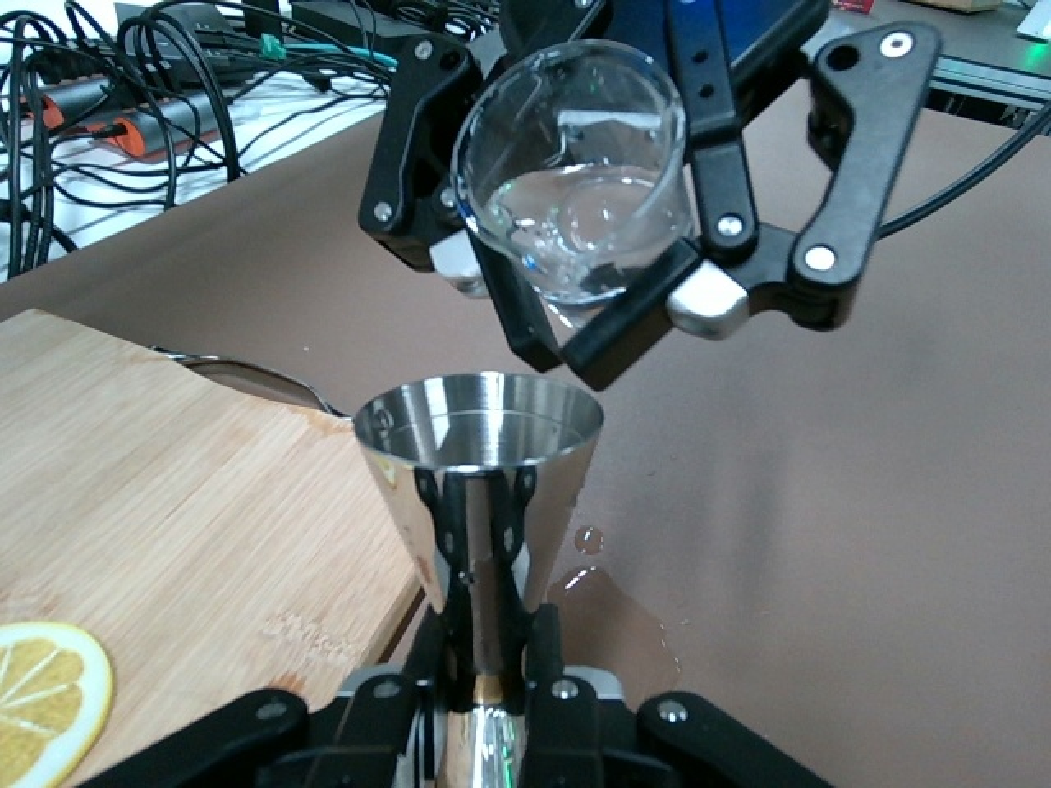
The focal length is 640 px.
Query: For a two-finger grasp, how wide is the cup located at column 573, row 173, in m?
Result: 0.053 m
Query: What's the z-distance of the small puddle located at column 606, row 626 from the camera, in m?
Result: 0.238 m
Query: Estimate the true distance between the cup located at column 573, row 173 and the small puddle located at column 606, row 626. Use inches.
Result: 6.5 in
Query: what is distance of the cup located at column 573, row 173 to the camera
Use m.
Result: 0.152 m
